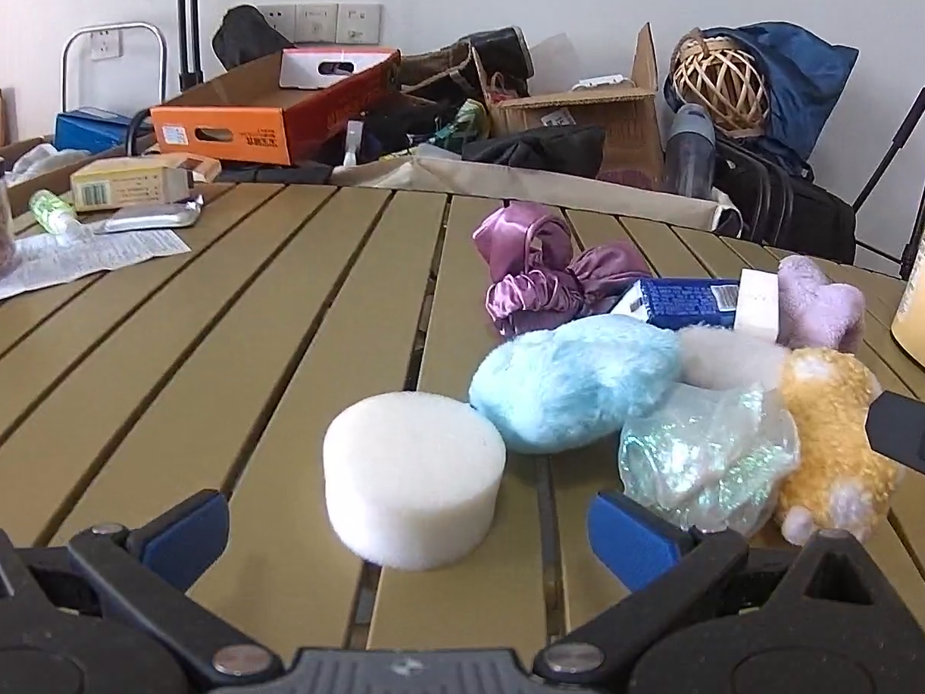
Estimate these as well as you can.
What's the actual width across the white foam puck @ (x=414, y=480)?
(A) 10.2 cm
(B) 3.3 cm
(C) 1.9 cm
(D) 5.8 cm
(D)
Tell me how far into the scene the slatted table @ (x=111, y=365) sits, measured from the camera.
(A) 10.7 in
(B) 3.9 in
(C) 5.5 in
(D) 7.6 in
(A)
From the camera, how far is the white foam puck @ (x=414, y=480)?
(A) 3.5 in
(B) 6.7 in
(B)
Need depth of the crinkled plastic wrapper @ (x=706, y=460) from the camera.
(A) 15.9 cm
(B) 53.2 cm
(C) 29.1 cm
(A)
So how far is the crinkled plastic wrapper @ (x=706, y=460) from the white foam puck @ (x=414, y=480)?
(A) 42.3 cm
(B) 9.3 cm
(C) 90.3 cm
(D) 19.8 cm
(B)
